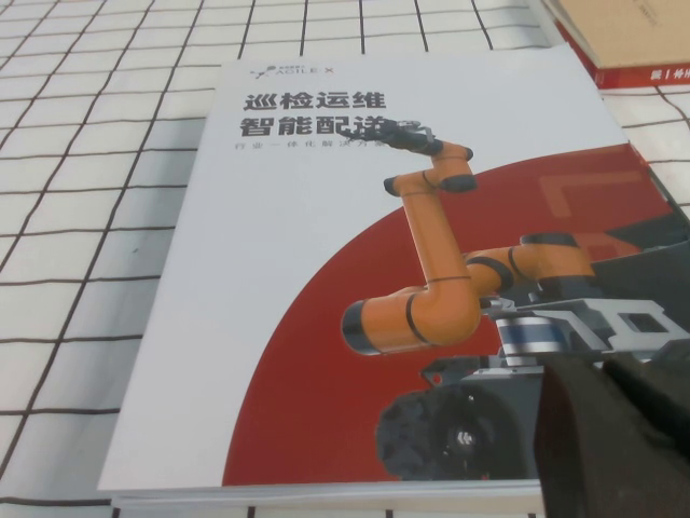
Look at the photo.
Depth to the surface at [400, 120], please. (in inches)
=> 13 in
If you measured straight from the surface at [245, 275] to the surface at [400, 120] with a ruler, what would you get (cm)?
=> 12 cm
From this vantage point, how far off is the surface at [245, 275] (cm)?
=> 26 cm
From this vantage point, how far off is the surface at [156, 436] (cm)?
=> 22 cm
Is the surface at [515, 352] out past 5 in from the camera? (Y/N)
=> Y
